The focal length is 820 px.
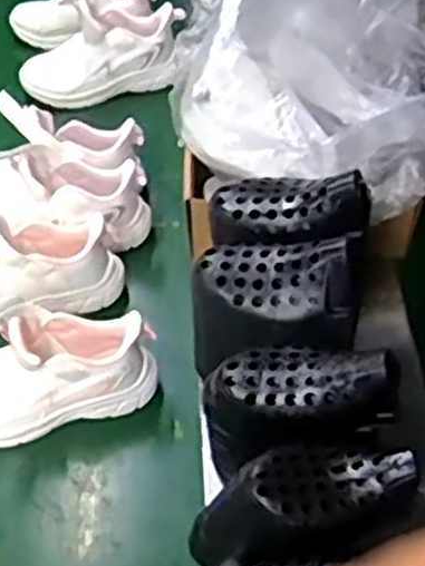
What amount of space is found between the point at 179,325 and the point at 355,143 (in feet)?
0.992

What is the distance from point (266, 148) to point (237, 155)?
3.4 cm

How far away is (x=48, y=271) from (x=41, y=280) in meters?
0.016

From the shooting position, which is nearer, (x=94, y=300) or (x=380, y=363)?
(x=380, y=363)

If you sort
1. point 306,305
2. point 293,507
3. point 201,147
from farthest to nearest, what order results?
1. point 201,147
2. point 306,305
3. point 293,507

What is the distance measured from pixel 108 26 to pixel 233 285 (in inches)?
28.42

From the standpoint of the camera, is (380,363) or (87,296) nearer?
(380,363)

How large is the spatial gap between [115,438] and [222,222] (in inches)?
10.57

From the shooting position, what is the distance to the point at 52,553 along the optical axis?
0.792m

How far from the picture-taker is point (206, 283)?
0.798 meters

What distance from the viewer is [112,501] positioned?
836 millimetres

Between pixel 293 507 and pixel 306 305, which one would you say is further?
pixel 306 305

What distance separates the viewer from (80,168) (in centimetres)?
107.9

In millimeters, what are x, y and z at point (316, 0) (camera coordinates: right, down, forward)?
(132, -366, 1137)

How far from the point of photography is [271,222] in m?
0.828

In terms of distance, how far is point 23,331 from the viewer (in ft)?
2.763

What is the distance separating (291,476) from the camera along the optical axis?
2.019ft

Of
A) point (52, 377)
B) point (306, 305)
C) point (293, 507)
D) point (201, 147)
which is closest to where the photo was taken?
point (293, 507)

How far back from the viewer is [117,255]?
3.549 ft

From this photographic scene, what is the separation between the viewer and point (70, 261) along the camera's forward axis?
96.8 cm

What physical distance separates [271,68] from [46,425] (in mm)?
513

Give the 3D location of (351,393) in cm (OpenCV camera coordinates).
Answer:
(10.9, 8.8, 65.1)

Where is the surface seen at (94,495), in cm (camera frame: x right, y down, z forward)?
(-12.5, 22.5, 84.2)
